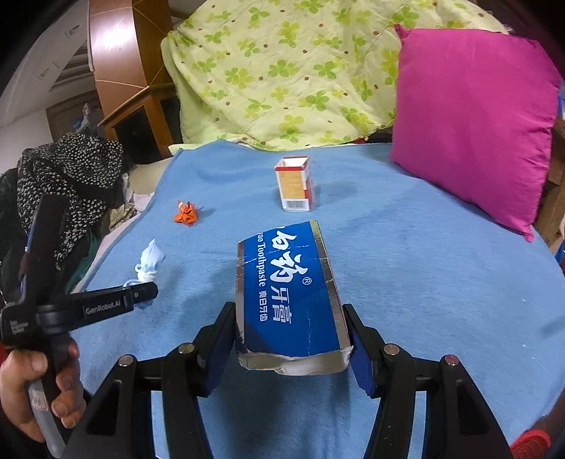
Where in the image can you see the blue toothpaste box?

(289, 292)

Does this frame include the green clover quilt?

Yes.

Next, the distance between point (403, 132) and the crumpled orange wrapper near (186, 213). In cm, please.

Straight line: 48.5 centimetres.

